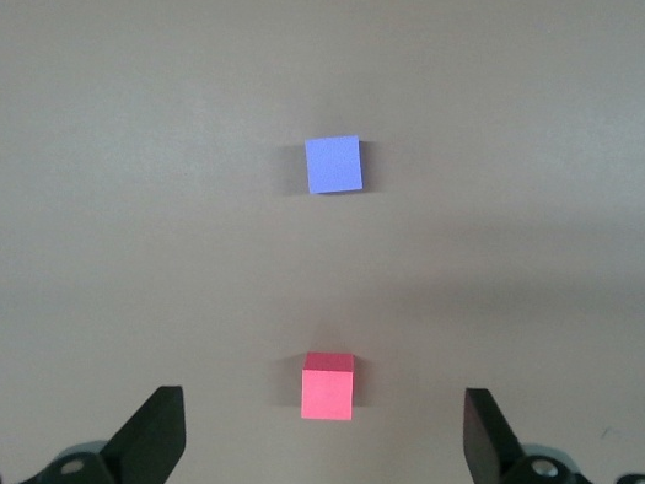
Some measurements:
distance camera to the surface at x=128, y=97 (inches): 23.5
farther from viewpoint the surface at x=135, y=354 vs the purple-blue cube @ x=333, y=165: surface at x=135, y=354
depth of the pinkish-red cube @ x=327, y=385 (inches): 22.5
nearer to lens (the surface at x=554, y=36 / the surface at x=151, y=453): surface at x=151, y=453
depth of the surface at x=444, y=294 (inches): 23.9
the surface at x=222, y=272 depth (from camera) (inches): 24.4
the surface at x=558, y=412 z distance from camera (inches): 24.4
